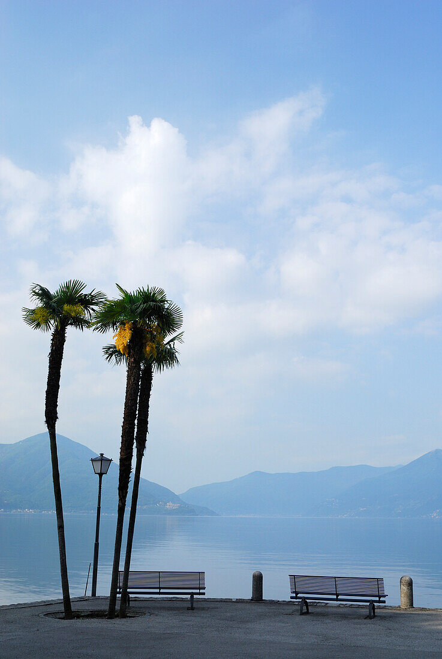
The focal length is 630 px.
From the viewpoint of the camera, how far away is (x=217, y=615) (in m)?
19.0

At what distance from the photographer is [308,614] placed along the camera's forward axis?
19516 mm

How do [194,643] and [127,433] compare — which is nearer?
[194,643]

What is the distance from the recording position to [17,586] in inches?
2258

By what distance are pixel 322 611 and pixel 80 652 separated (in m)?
9.63

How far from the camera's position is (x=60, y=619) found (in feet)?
59.3

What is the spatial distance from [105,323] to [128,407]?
2784 mm

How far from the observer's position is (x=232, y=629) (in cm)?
1639

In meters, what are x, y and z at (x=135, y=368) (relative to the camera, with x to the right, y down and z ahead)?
(-2.67, 1.21, 19.75)

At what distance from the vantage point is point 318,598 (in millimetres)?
19094

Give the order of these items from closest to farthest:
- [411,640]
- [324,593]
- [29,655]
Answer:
[29,655] → [411,640] → [324,593]

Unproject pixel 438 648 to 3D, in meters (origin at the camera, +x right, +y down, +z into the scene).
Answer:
(4.82, 7.07, 14.04)

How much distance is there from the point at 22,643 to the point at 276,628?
6514mm

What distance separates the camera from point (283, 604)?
22.1 metres

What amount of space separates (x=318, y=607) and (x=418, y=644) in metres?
7.32

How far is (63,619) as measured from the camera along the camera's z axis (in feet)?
59.5

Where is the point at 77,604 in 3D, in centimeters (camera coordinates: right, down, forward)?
(-486, 933, 2150)

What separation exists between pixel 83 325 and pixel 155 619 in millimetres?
9106

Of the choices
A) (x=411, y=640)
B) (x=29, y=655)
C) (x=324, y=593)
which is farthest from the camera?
(x=324, y=593)

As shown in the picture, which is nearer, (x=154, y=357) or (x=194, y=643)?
(x=194, y=643)

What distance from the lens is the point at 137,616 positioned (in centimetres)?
1883

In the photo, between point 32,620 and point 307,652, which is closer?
point 307,652

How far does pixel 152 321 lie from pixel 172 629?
29.3 feet
